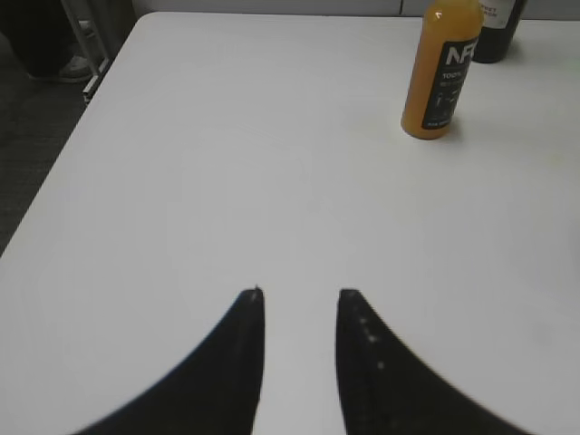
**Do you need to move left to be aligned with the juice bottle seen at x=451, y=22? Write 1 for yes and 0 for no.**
0

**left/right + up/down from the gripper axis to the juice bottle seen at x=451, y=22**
14.1 centimetres to the right, then 8.5 centimetres up

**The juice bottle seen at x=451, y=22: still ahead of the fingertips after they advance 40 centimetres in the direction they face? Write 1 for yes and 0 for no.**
0

